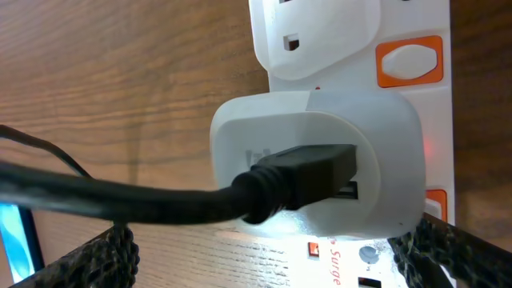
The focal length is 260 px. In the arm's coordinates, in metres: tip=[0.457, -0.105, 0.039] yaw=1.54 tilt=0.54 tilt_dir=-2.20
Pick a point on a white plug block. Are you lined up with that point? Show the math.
White plug block: at (398, 164)
Where the gripper would land: (296, 195)
Offset right in the picture ≈ 0.044 m
Offset up in the picture ≈ 0.033 m
Picture right, in the arm's axes = (cos(yaw), sin(yaw)) = (cos(1.54), sin(1.54)) = (0.031, 1.000)
Picture up, in the arm's axes = (-sin(yaw), cos(yaw)) = (-1.000, 0.031)
Move = offset right × picture right + offset up × picture up = 0.044 × (0.031, 1.000) + 0.033 × (-1.000, 0.031) = (-0.032, 0.045) m
Goal = tip + move = (0.457, -0.105) + (-0.032, 0.045) = (0.425, -0.060) m
Distance to move = √((-0.032)² + 0.045²) = 0.055 m
Lined up (within 0.02 m)? 0.055 ≥ 0.02, so no
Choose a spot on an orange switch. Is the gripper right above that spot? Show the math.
Orange switch: at (410, 62)
Where the gripper would land: (296, 195)
Offset right in the picture ≈ 0.047 m
Offset up in the picture ≈ 0.062 m
Picture right, in the arm's axes = (cos(yaw), sin(yaw)) = (cos(1.54), sin(1.54)) = (0.031, 1.000)
Picture up, in the arm's axes = (-sin(yaw), cos(yaw)) = (-1.000, 0.031)
Move = offset right × picture right + offset up × picture up = 0.047 × (0.031, 1.000) + 0.062 × (-1.000, 0.031) = (-0.061, 0.049) m
Goal = tip + move = (0.457, -0.105) + (-0.061, 0.049) = (0.396, -0.056) m
Distance to move = √((-0.061)² + 0.049²) = 0.078 m
Lined up (within 0.02 m)? 0.078 ≥ 0.02, so no
